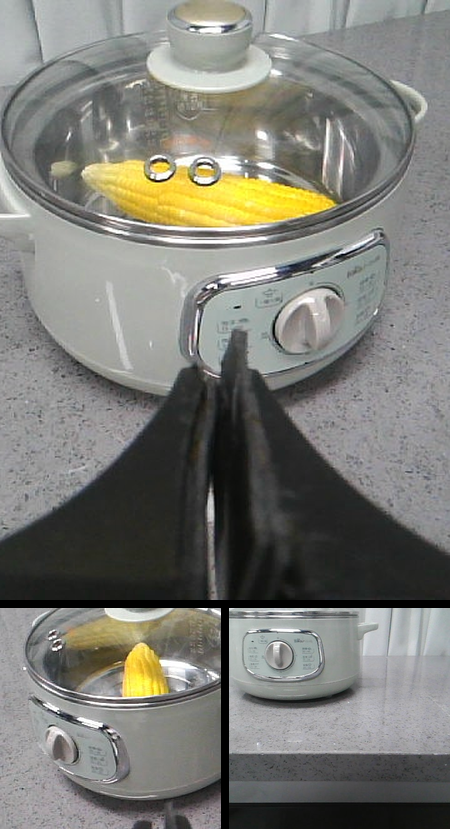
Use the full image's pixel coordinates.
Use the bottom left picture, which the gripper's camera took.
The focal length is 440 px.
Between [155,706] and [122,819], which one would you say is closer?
[155,706]

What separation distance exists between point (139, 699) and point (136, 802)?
0.461 ft

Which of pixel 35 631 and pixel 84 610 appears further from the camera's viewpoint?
pixel 84 610

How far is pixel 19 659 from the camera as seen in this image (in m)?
0.72

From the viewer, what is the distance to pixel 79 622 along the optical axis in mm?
517

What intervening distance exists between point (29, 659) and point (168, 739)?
16.3 centimetres

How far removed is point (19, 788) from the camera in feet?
1.63

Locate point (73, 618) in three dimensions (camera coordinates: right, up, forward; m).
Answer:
(-0.042, 0.114, 0.516)

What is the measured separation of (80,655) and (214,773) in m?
0.21

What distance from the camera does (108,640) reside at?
1.739 ft

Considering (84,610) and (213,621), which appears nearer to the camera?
(213,621)

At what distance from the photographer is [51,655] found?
476mm

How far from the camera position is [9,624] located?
829 mm

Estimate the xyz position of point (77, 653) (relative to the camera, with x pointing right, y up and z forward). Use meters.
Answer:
(-0.037, 0.074, 0.512)

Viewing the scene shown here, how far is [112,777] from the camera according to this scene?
403 millimetres

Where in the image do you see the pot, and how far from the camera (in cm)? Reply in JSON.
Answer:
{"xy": [148, 698], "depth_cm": 35.8}

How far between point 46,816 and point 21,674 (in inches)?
11.38

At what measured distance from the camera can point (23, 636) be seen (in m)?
0.79
